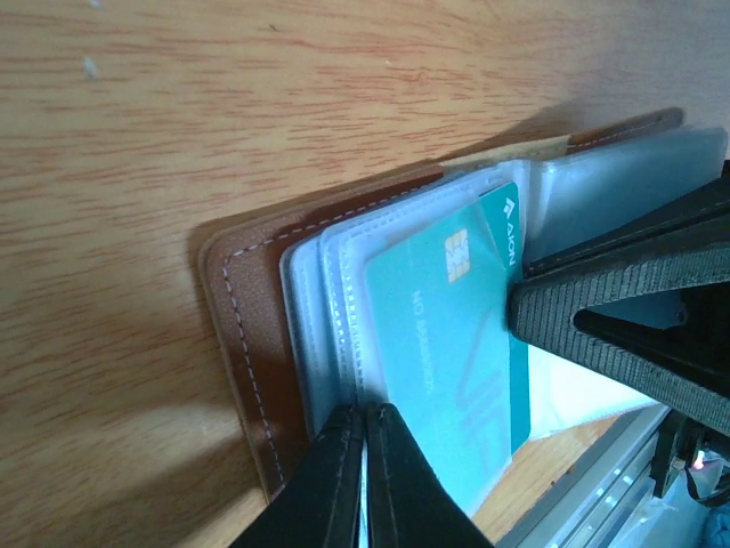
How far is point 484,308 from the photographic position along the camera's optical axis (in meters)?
0.11

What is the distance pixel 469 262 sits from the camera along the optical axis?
103 mm

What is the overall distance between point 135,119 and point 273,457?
6.6cm

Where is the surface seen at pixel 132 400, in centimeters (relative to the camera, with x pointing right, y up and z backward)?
(-3.6, -2.0, -7.0)

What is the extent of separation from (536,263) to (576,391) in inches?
1.86

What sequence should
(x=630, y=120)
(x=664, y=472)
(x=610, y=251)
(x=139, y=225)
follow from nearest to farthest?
(x=139, y=225) → (x=610, y=251) → (x=630, y=120) → (x=664, y=472)

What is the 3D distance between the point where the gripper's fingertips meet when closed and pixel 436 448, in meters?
0.02

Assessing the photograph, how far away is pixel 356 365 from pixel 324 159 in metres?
0.04

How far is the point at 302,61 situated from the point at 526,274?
81mm

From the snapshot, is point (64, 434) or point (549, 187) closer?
point (64, 434)

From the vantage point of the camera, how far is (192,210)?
6.9cm

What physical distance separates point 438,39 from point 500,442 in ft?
0.35

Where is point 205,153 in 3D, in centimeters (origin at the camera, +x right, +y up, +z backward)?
(-2.4, 1.8, -6.8)

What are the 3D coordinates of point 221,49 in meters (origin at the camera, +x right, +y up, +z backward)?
(-0.021, 0.033, -0.066)

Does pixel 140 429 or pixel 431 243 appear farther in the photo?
pixel 431 243

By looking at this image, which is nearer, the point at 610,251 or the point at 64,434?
the point at 64,434

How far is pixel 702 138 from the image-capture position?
124 millimetres

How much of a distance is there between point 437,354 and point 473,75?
0.214ft

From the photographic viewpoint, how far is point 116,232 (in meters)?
0.06

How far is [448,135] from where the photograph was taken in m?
0.10

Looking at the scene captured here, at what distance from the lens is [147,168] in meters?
0.06

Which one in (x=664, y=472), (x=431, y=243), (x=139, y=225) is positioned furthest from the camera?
(x=664, y=472)

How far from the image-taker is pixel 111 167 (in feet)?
0.20

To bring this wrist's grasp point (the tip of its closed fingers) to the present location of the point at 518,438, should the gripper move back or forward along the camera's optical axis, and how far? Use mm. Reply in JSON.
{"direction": "forward", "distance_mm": 40}

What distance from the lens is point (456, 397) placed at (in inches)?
4.34

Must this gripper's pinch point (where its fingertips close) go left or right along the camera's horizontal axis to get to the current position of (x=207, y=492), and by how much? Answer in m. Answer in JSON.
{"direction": "left", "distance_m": 0.030}

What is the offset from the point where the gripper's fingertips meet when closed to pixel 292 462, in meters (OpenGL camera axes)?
(-0.015, -0.006, 0.003)
